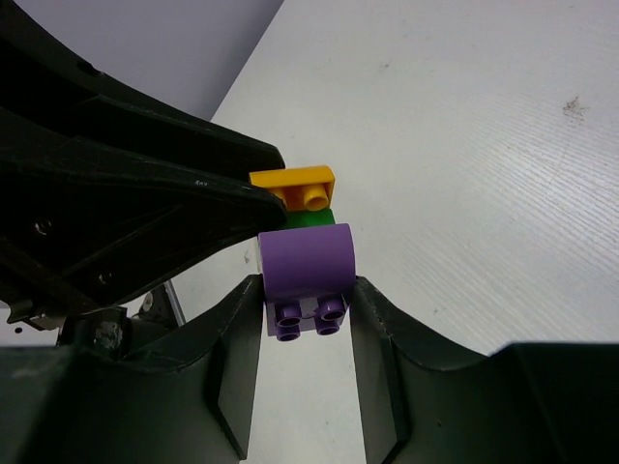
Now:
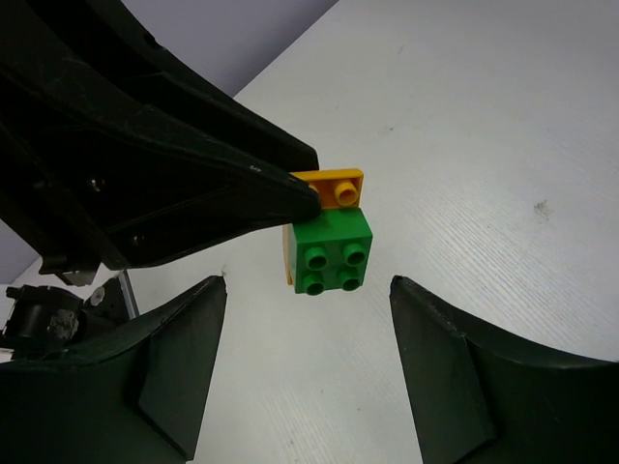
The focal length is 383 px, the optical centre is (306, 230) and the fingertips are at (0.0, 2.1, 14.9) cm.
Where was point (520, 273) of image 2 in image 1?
[555, 194]
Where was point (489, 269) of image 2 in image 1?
[516, 197]
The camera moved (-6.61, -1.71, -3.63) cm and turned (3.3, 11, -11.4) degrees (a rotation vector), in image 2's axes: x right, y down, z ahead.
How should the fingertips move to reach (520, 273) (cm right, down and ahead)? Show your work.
Match in image 1: (555, 194)
Lens distortion: small
Without the rotation = (555, 194) rotated by (-3.3, -11, 11.4) degrees = (461, 257)
Shift in x = 461 - 520 = -59 px
Pixels from centre = 461 - 306 = 155 px
Depth = (focal length × move right - pixels from centre × move ahead) / shift = (383 × (-6.61) - 155 × (-3.63)) / (-59) = (-2531.63 - (-562.65)) / (-59) = -1968.98 / (-59) = 33.4 cm
Right of the camera ≈ 19.0 cm
Down from the camera ≈ 3.8 cm
Offset = (right, down, depth) - fingertips = (19.0, 3.8, 33.4) - (0.0, 2.1, 14.9) = (19.0, 1.7, 18.5) cm
Between the fingers? no
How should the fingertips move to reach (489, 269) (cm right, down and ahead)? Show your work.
Match in image 1: (516, 197)
Lens distortion: small
Without the rotation = (516, 197) rotated by (-3.3, -11, 11.4) degrees = (429, 253)
Shift in x = 429 - 489 = -60 px
Pixels from centre = 429 - 306 = 123 px
Depth = (focal length × move right - pixels from centre × move ahead) / shift = (383 × (-6.61) - 123 × (-3.63)) / (-60) = (-2531.63 - (-446.49)) / (-60) = -2085.14 / (-60) = 34.8 cm
Right of the camera ≈ 16.8 cm
Down from the camera ≈ 3.5 cm
Offset = (right, down, depth) - fingertips = (16.8, 3.5, 34.8) - (0.0, 2.1, 14.9) = (16.8, 1.4, 19.9) cm
Between the fingers? no
